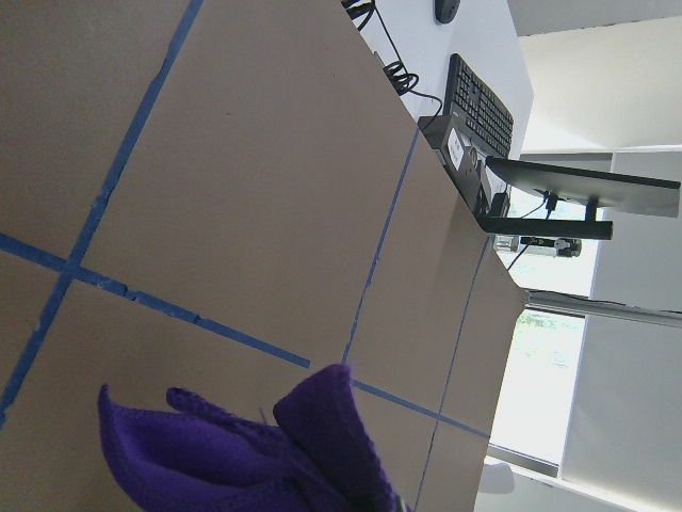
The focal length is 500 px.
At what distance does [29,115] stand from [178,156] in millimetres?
118

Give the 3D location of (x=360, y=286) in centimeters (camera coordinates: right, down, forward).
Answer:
(2.7, 3.8, 68.9)

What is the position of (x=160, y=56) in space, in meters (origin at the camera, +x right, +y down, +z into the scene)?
(-0.145, -0.163, 0.398)

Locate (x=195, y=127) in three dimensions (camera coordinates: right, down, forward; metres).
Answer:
(-0.127, -0.115, 0.433)

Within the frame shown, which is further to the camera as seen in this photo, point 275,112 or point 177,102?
point 275,112

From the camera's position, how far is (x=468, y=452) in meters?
1.17

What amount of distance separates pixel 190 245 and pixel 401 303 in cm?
43.0

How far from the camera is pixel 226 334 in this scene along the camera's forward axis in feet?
1.61

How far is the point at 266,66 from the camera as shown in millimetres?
495

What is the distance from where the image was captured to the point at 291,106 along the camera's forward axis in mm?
531

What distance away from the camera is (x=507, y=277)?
1268 mm

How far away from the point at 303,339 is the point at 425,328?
0.35 meters

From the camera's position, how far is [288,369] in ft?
1.90

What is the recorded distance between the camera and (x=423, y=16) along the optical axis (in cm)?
94.7

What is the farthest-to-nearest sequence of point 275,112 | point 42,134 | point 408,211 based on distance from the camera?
point 408,211
point 275,112
point 42,134

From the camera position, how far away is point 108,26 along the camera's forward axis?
361 millimetres

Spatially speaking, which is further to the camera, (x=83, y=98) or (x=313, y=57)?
(x=313, y=57)

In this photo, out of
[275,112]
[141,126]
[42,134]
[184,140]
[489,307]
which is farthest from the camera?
[489,307]

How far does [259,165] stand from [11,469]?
0.32 meters

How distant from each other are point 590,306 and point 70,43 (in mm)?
1299

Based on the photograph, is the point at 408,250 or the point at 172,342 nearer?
the point at 172,342

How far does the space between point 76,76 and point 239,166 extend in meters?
0.16

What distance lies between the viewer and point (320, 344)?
2.052ft
